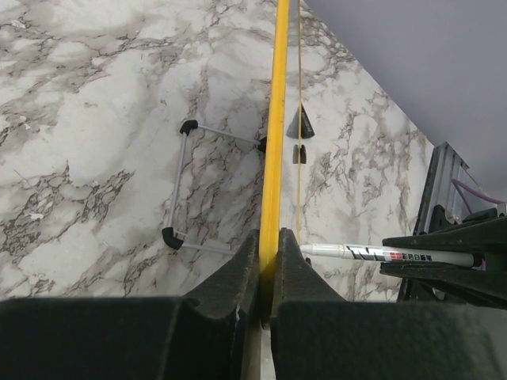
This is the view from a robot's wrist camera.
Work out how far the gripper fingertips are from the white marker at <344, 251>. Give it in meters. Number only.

0.085

